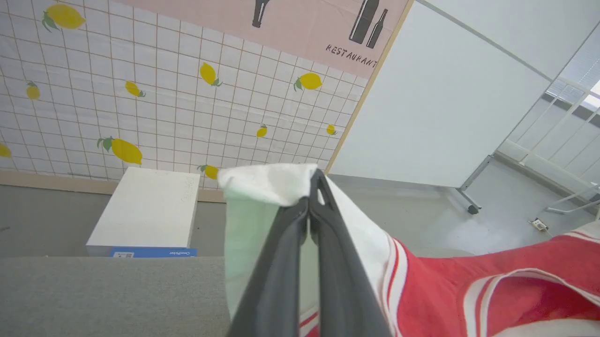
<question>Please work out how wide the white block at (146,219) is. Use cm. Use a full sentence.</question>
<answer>The white block at (146,219) has a width of 23.2 centimetres.</answer>
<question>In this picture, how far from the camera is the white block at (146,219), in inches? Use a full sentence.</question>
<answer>Measured from the camera, the white block at (146,219) is 24.3 inches away.</answer>
